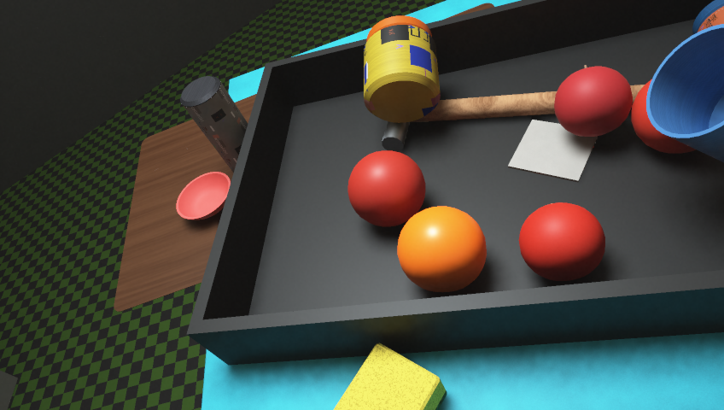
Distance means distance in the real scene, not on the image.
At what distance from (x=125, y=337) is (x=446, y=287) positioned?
1683mm

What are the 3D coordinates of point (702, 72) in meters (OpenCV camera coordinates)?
(0.278, -0.108, 0.406)

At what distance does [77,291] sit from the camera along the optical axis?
2009 mm

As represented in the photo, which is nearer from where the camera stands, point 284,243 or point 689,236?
point 689,236

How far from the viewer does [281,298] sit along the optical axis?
0.527 meters

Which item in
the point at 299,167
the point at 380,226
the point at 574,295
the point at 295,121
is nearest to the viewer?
the point at 574,295

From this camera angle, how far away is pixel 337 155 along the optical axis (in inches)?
25.11

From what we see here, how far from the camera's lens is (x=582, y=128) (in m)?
0.489

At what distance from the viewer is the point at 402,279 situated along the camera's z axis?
1.625 feet

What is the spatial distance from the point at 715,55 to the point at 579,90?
11.0cm

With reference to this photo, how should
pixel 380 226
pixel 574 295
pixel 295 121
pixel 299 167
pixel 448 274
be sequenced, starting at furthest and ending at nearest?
pixel 295 121, pixel 299 167, pixel 380 226, pixel 448 274, pixel 574 295

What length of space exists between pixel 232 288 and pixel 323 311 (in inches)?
5.24

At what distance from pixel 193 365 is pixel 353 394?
1382mm

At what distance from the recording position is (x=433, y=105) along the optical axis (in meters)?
0.566

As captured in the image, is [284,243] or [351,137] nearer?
[284,243]

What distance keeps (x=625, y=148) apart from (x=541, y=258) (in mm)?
189

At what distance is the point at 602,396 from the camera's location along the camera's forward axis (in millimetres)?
381

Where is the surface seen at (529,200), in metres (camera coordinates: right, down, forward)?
(0.171, -0.005, 0.507)

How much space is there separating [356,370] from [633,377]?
227mm

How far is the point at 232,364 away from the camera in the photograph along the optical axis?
497mm

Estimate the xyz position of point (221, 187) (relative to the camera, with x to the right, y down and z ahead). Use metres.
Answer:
(-0.188, -0.023, 0.665)

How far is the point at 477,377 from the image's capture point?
0.418m

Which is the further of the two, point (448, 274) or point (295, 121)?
point (295, 121)
